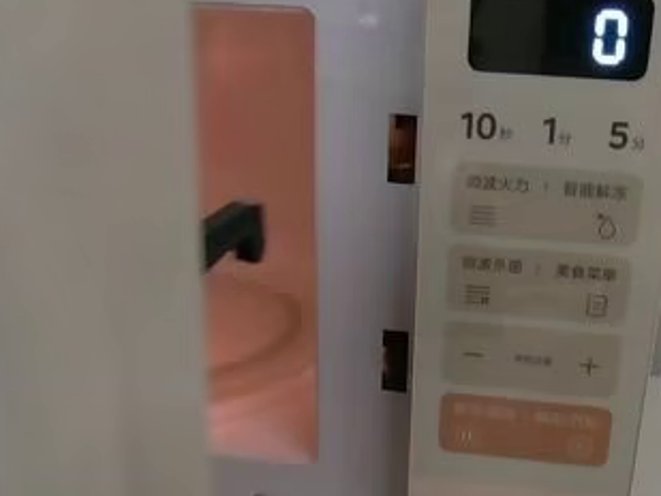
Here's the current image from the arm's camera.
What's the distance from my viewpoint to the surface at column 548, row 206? 25.5 centimetres
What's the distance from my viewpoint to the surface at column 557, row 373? 26.7 centimetres
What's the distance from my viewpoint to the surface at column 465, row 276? 26.8 centimetres
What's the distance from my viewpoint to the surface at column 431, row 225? 26.6 centimetres
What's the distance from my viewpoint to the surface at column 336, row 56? 26.4 centimetres
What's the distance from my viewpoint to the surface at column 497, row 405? 27.6 centimetres
